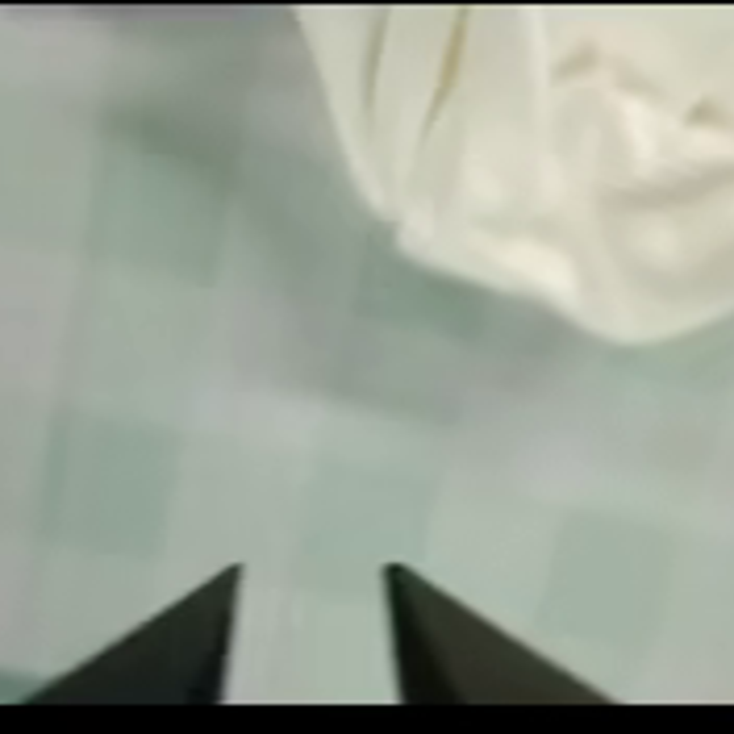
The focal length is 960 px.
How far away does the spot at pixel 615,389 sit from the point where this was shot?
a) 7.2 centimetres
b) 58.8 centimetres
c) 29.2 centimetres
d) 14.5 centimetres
c)
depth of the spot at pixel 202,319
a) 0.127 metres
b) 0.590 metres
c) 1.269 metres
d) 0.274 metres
d)
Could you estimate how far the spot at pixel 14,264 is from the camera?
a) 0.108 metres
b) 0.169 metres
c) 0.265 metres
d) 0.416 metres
c)
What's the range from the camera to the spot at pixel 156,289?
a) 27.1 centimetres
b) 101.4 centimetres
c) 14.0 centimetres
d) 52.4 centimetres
a)
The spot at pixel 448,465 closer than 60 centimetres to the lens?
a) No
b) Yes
b)
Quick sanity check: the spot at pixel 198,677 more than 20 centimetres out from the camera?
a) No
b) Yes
a)
